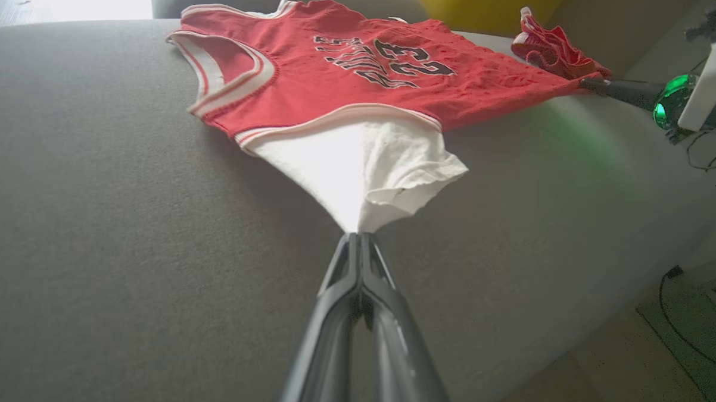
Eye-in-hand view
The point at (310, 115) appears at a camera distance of 23.7 cm.
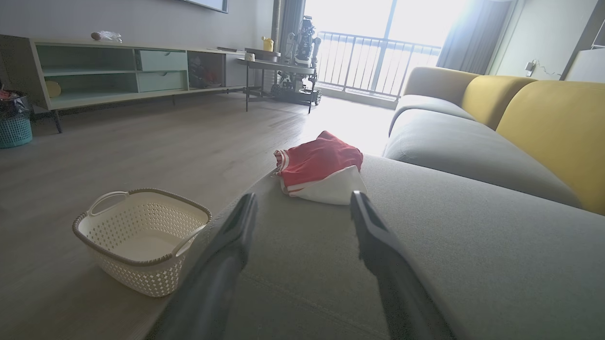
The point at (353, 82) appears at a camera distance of 413.3 cm.
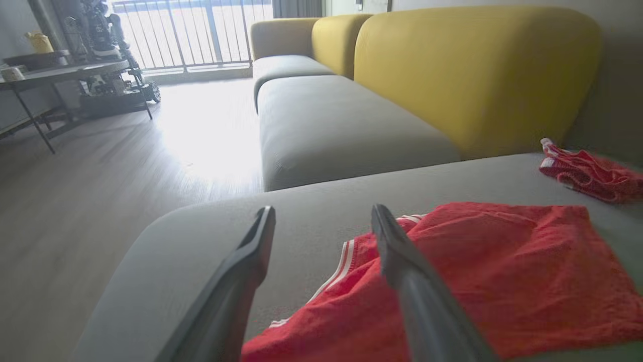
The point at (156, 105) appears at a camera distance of 246.8 cm.
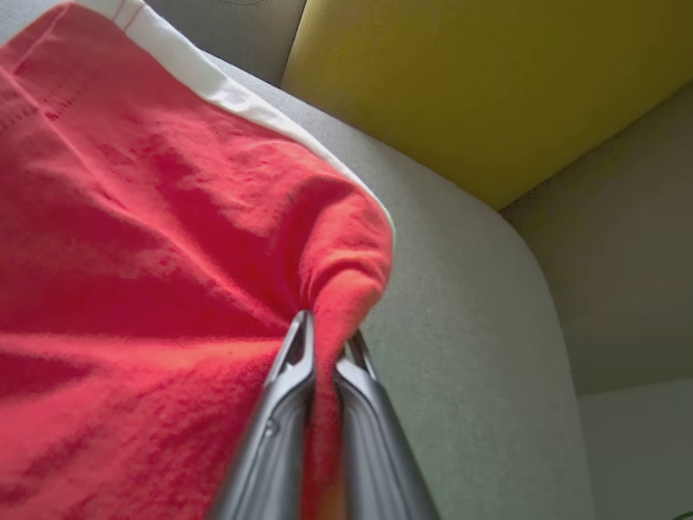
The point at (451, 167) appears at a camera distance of 39.0 cm.
